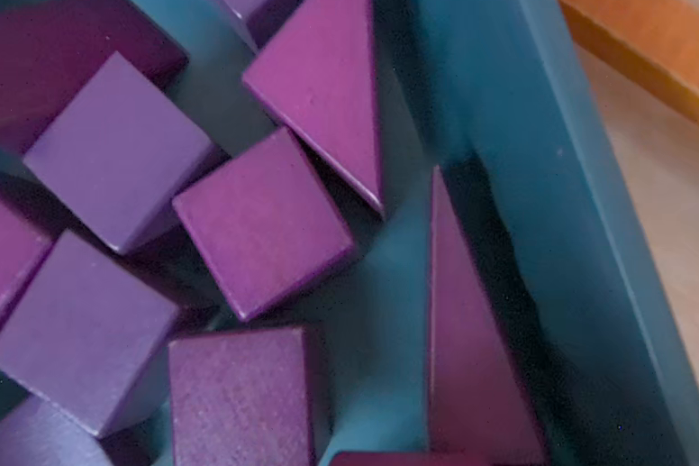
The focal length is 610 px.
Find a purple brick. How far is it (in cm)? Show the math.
Location: (108, 153)
Opposite edges: (73, 214), (174, 105)
Span in the image = √((174 − 73)² + (214 − 105)²) = 149 px
Real span ≈ 3.1 cm
Distance = focal length × real span / span in the image = 610 × 3.1 / 149 = 12.7 cm
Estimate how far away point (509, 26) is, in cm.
10.1
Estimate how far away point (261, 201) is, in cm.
13.1
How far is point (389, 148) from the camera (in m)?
0.16
